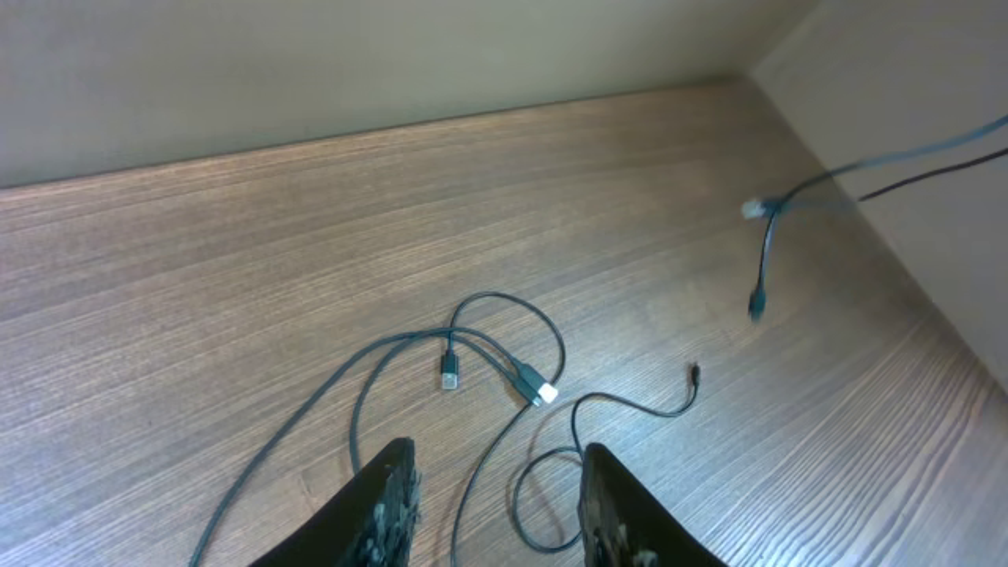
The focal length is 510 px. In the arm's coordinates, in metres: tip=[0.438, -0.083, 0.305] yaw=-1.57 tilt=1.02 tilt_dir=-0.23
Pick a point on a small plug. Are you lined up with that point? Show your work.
Small plug: at (449, 359)
Going straight down, the gripper lands at: (341, 546)
Gap right in the image ≈ 0.067 m
Gap up in the image ≈ 0.149 m
Image right, in the arm's axes = (cos(yaw), sin(yaw)) = (cos(-1.57), sin(-1.57)) = (0.001, -1.000)
Image up, in the arm's axes = (-sin(yaw), cos(yaw)) = (1.000, 0.001)
Move = gap right × image right + gap up × image up = 0.067 × (0.001, -1.000) + 0.149 × (1.000, 0.001) = (0.149, -0.067) m
Goal = tip + move = (0.438, -0.083) + (0.149, -0.067) = (0.587, -0.150) m
Length of the move = √(0.149² + (-0.067)²) = 0.163 m
Lined up (within 0.02 m)? 0.163 ≥ 0.02, so no
